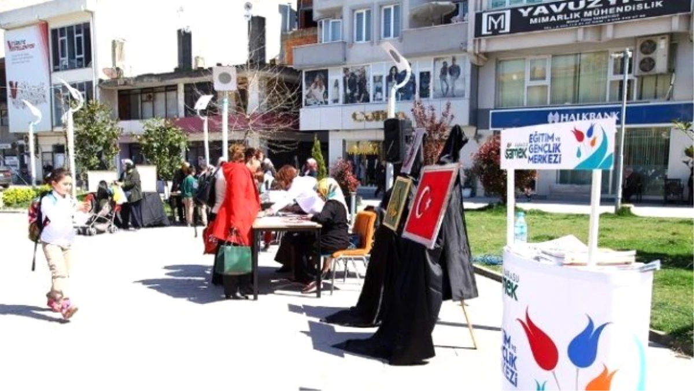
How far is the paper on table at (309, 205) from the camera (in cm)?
743.4
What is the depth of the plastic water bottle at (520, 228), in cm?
591.8
